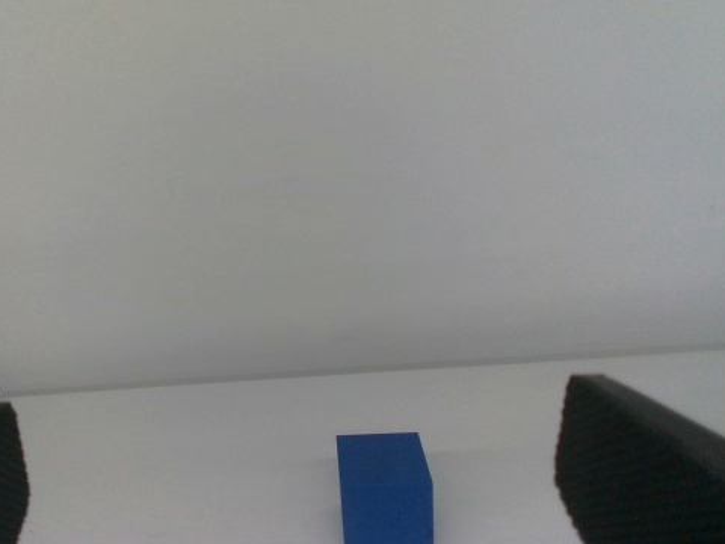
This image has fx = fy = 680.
In the plane at right angles to the fingers, the tool must move to align with the blue cube by 6.3 cm right and 16.2 cm down.
Projected onto the approach axis, the distance from the fingertips to the blue cube comes to 20.6 cm.
